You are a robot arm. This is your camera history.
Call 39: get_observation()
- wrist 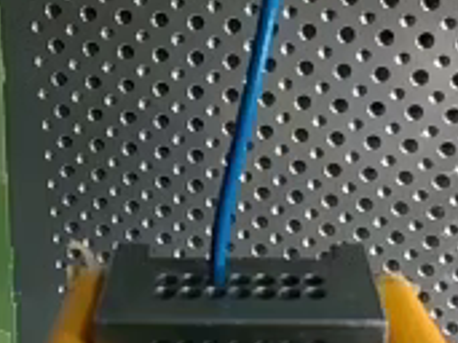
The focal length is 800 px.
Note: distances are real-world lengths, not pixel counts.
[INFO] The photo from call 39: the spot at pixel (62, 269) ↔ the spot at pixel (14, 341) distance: 7.9 centimeters
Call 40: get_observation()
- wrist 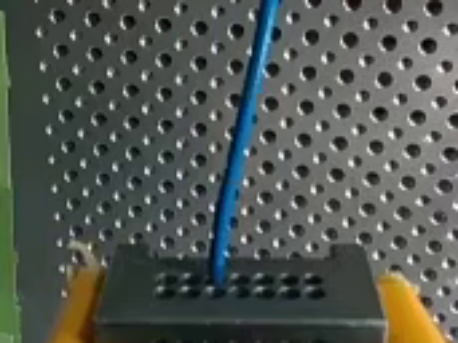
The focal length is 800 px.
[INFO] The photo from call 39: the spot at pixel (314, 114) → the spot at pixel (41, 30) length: 15.9 centimeters
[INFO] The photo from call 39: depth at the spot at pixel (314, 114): 44.4 centimeters
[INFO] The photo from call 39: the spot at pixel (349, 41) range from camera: 42.3 centimeters
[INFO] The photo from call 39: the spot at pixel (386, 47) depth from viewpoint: 41.9 centimeters
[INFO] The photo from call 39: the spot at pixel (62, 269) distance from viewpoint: 52.8 centimeters
